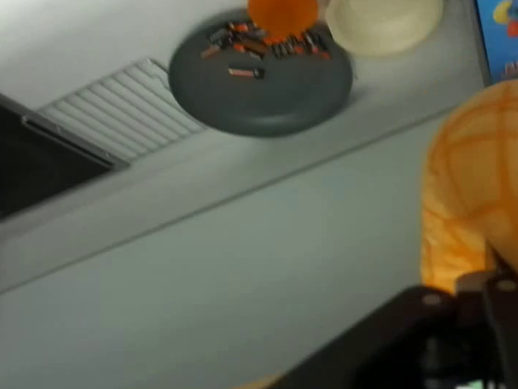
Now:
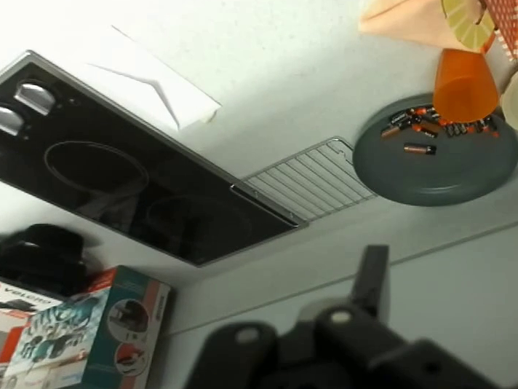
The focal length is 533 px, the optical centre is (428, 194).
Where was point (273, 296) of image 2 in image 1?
[94, 248]
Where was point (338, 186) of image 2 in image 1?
[159, 118]
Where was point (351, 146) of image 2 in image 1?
[165, 68]
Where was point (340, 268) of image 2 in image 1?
[170, 211]
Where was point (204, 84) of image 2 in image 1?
out of view
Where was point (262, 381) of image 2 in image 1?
on the gripper
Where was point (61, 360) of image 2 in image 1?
out of view
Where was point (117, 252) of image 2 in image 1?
out of view
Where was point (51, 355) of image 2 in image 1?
out of view
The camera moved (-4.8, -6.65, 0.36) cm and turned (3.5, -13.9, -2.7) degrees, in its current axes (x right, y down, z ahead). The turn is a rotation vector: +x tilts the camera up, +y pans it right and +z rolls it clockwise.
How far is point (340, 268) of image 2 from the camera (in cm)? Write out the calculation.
Match in image 1: (170, 211)
Lens distortion: small
With the camera's turn undone = (170, 211) rotated by (-3.5, 13.9, 2.7) degrees = (314, 233)
Parallax in y = 233 - 268 = -35 px
Pixels from centre = 233 - 194 = 39 px
Depth = (focal length * move down - pixels from centre * move ahead) / parallax = (533 * (-6.65) - 39 * 0.36) / (-35) = (-3544.45 - 14.04) / (-35) = -3558.49 / (-35) = 101.7 cm
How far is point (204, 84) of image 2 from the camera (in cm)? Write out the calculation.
Match in image 1: out of view, so can't triangulate
Depth ≈ 71.8 cm
